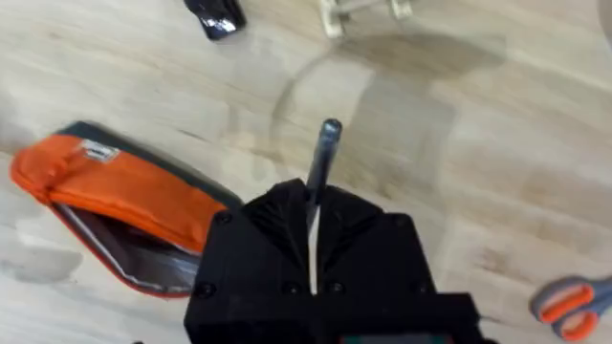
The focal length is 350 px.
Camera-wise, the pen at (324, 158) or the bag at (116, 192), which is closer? It's the pen.
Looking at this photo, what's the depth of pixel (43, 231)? I'd say 41.9 cm.
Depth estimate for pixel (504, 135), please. It's 36.8 cm away.
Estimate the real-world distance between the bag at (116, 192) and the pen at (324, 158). Roughly 22.1 cm in a straight line.
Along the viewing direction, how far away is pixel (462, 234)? It's roughly 39.4 cm from the lens.
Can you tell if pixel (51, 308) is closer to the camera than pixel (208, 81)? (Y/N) N
